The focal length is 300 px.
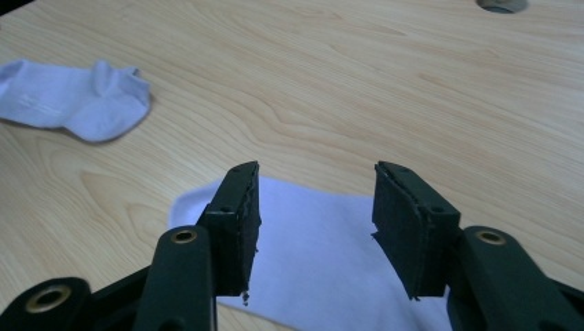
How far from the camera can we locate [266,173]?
21.1cm

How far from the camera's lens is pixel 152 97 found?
0.273m

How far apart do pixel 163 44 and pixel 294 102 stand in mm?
179

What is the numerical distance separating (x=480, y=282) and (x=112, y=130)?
0.878ft

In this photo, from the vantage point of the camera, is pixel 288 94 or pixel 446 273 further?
pixel 288 94

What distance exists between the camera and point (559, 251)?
0.161 meters

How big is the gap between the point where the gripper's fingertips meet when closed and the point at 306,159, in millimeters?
103

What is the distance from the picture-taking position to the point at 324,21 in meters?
0.322

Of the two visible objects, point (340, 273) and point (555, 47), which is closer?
point (340, 273)

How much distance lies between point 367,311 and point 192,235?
0.118m

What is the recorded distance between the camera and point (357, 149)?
21.6 cm

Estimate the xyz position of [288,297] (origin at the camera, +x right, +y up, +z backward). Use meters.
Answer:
(-0.002, -0.070, -0.159)

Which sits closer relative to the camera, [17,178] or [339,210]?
[339,210]

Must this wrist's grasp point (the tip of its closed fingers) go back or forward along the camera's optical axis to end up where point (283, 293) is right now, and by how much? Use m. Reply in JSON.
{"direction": "forward", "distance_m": 0.048}

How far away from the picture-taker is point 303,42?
11.92 inches

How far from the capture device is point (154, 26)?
0.350 metres

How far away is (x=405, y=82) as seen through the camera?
0.254m

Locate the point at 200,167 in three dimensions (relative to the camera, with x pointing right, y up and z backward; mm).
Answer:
(-67, -2, -219)

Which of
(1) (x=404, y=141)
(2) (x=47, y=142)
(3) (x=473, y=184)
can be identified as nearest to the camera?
(3) (x=473, y=184)

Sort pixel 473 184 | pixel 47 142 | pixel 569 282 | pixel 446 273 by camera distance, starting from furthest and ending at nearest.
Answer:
pixel 47 142 → pixel 473 184 → pixel 569 282 → pixel 446 273

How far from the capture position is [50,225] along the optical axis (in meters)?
0.201

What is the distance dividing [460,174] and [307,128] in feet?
0.362

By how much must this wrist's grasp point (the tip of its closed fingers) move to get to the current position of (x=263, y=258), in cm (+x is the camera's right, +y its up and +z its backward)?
(-2.5, -4.7, -6.0)

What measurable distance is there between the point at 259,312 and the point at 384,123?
0.157m

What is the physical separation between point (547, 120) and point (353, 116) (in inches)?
5.45

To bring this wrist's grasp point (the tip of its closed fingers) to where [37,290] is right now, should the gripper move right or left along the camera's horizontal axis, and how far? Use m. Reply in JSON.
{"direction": "left", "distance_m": 0.056}

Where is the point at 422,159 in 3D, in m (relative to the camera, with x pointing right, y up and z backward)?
(0.090, 0.004, -0.206)
